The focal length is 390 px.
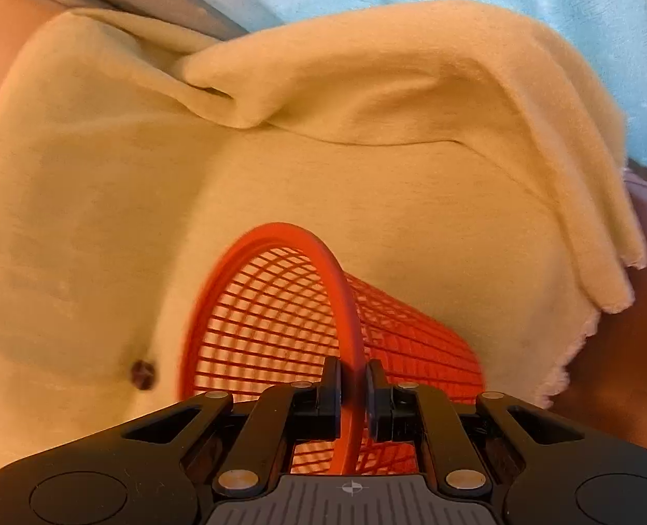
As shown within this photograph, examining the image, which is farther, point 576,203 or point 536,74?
point 576,203

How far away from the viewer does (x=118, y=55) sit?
482mm

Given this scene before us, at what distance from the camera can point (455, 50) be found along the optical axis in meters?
0.24

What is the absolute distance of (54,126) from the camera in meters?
0.46

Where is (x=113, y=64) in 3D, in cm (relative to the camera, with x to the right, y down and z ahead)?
(-33.4, -30.8, 48.5)

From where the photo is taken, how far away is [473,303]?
13.25 inches

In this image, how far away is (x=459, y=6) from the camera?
23.6 cm

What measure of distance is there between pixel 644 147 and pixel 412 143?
36.9cm

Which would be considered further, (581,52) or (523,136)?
(581,52)

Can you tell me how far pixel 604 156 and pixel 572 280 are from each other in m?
0.14

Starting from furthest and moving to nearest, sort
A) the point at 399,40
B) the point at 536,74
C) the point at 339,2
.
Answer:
the point at 339,2, the point at 399,40, the point at 536,74

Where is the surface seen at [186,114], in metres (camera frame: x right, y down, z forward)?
(-0.234, -0.249, 0.595)

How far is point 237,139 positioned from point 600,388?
30.17 inches

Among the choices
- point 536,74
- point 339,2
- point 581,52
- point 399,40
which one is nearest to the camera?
point 536,74

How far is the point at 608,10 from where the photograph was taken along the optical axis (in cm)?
25.3

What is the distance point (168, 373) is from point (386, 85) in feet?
1.82

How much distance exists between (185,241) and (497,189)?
0.53 m

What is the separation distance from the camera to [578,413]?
20.33 inches

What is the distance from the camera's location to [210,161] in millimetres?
657

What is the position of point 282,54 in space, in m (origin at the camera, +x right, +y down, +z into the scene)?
(-0.048, -0.222, 0.373)

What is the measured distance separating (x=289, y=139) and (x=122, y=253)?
0.34 m

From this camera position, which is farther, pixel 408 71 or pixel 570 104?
pixel 408 71

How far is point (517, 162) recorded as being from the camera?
0.32 metres
